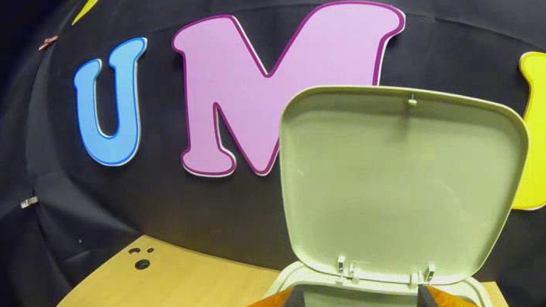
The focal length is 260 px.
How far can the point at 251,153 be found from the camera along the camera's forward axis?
38.4cm

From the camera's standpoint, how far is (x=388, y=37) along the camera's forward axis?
0.253m

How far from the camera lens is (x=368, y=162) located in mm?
163

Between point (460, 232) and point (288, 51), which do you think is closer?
point (460, 232)

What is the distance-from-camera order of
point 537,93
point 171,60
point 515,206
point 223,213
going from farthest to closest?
1. point 223,213
2. point 171,60
3. point 515,206
4. point 537,93

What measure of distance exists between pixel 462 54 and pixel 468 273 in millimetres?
288

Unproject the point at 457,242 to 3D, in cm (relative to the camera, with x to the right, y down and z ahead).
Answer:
(14.2, 8.0, 14.7)

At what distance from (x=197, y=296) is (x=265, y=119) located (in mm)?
493

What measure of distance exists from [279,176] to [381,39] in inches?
10.29

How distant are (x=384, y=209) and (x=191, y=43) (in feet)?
1.251

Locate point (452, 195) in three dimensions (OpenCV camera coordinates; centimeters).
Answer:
(12.5, 3.2, 14.2)

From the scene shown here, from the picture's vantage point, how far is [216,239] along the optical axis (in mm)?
563

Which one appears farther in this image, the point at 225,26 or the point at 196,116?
the point at 196,116

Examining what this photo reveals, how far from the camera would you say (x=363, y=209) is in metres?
0.174

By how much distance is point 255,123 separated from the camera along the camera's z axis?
36.1 cm

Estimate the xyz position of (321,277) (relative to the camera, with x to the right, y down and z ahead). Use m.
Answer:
(0.038, 0.128, 0.201)

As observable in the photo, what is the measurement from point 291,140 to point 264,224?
31.9 centimetres

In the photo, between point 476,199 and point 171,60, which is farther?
point 171,60

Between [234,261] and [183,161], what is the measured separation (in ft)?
1.244

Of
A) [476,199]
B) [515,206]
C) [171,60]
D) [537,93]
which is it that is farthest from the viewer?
[171,60]

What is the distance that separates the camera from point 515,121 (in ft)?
0.347

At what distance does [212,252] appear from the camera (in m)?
0.619

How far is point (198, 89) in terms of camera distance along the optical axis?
14.75 inches
